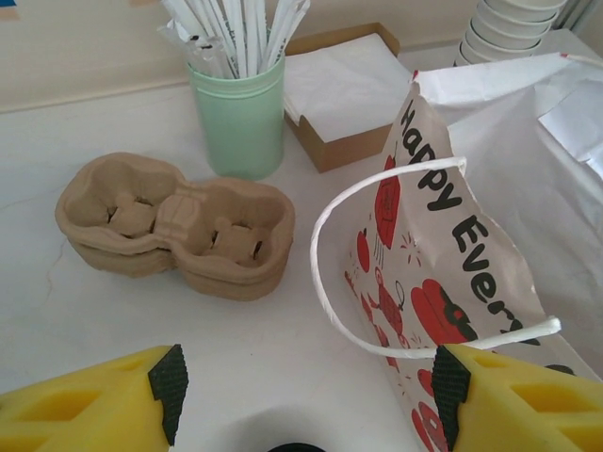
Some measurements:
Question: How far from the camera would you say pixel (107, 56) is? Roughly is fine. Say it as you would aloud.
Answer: fifty-three centimetres

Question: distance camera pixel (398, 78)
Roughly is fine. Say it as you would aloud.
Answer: fifty-four centimetres

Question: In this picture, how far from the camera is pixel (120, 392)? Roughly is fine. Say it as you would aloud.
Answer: seven centimetres

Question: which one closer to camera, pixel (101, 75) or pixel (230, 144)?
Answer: pixel (230, 144)

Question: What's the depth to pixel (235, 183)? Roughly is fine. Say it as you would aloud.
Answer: thirty-seven centimetres

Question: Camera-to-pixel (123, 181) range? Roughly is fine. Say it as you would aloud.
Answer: thirty-eight centimetres

